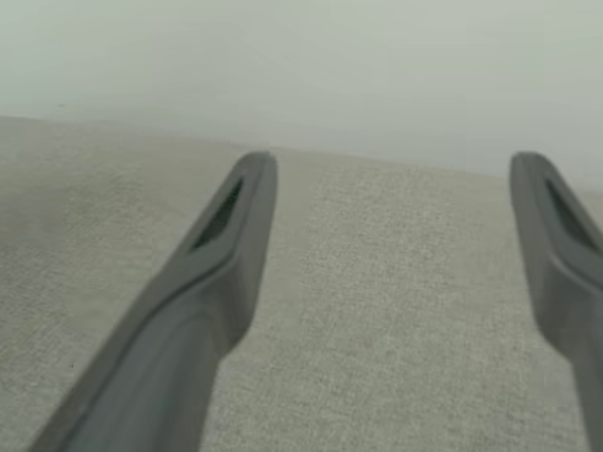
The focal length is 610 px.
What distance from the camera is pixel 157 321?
79mm

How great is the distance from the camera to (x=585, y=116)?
0.547 meters

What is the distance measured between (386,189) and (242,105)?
0.312 m

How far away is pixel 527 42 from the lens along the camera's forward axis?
20.85 inches

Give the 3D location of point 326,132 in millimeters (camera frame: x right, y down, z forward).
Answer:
(28, -106, 675)

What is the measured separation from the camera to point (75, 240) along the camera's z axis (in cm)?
41.3

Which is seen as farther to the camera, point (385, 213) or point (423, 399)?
point (385, 213)

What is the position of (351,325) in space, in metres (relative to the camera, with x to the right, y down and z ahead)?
(0.027, 0.051, 0.325)

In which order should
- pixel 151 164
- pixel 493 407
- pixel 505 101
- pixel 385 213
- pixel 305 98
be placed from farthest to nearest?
1. pixel 305 98
2. pixel 505 101
3. pixel 151 164
4. pixel 385 213
5. pixel 493 407

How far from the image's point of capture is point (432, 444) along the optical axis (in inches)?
10.44

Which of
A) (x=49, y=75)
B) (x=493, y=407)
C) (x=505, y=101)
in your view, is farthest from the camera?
(x=49, y=75)

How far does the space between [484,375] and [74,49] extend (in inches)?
26.05

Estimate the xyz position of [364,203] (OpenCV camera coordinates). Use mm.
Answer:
(45, -16, 424)

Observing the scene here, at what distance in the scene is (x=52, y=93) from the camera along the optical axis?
2.676ft

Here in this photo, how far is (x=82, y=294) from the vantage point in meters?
0.369

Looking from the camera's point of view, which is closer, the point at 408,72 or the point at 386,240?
the point at 386,240

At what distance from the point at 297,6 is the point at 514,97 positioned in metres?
0.242

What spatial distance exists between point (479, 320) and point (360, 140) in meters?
0.375

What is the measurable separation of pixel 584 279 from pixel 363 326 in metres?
0.250

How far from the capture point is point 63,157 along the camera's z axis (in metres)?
0.529

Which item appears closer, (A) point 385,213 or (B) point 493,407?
(B) point 493,407

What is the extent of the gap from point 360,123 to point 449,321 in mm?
369

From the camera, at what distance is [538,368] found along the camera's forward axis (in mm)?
288
